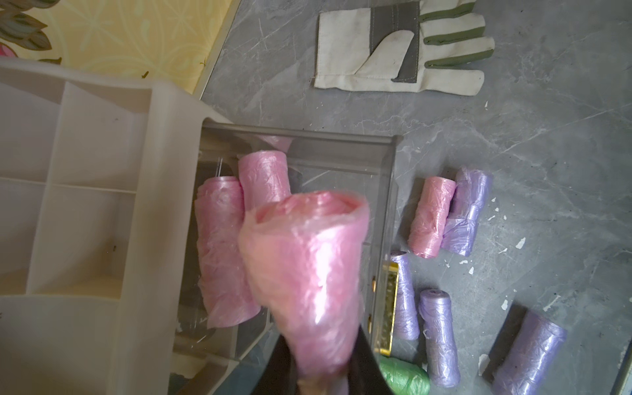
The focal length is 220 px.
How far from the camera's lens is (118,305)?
4.26 inches

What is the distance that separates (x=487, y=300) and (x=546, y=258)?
89mm

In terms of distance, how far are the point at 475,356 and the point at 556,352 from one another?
83mm

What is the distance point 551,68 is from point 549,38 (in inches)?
1.69

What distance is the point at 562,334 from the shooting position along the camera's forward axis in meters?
0.250

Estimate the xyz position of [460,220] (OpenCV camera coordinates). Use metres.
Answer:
(0.181, 0.034, 0.282)

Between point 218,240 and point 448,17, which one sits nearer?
point 218,240

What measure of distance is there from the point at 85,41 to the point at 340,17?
364mm

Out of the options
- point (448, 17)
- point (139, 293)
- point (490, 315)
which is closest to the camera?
point (139, 293)

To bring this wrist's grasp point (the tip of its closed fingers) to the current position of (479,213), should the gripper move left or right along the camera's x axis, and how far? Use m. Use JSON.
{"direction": "right", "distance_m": 0.204}

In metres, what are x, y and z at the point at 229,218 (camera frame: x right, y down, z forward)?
(-0.066, 0.019, 0.164)

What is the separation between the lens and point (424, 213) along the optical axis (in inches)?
11.63

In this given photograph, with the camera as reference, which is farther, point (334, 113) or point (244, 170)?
point (334, 113)

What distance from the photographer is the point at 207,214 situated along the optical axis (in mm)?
162

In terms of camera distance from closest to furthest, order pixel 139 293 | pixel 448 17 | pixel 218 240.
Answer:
pixel 139 293 < pixel 218 240 < pixel 448 17

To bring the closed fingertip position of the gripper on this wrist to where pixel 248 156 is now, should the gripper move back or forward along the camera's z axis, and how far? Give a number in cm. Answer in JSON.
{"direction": "forward", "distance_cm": 7.2}

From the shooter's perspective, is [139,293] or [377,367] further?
[139,293]

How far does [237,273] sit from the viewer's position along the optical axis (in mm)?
159

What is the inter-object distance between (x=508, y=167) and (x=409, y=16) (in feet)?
0.848

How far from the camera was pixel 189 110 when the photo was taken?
133mm

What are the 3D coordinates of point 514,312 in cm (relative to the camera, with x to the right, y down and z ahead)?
(25.7, 14.8, 28.8)

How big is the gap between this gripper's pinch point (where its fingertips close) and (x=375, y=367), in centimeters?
3.7

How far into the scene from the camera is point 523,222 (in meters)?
0.295

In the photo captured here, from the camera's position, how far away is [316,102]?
0.363 metres

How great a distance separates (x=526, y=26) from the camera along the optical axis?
0.318 m

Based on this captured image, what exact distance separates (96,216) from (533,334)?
0.430 m

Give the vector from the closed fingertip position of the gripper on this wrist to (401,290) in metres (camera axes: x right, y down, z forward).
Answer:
(0.109, 0.070, 0.191)
